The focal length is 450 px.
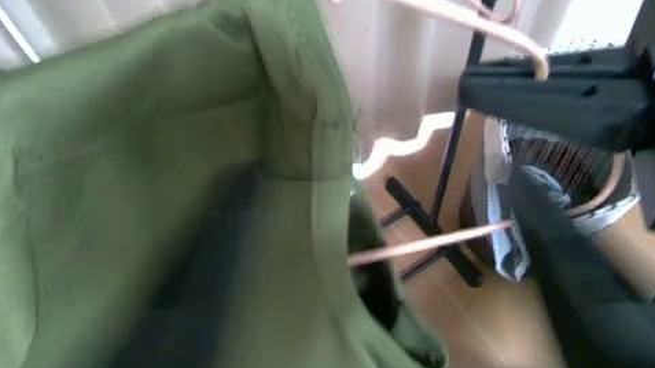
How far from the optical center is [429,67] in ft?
3.869

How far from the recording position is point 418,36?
41.95 inches

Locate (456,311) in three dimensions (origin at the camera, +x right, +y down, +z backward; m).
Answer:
(0.330, 0.325, -1.137)

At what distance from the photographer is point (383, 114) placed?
1.220 metres

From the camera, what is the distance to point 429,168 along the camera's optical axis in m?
1.358

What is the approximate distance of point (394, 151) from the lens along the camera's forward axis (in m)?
1.378

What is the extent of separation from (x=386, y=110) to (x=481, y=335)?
2.062 feet

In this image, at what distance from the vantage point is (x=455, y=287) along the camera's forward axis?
46.07 inches

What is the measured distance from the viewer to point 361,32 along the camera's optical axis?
37.74 inches

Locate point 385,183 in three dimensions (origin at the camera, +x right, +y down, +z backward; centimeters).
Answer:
(17.1, -0.4, -133.8)

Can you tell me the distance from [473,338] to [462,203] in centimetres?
36.9

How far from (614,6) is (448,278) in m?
0.934

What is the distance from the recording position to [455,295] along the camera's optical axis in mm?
1159

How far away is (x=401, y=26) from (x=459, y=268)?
63.3 centimetres

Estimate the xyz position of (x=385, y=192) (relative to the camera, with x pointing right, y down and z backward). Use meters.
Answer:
(0.169, 0.025, -1.322)

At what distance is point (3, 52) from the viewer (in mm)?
628
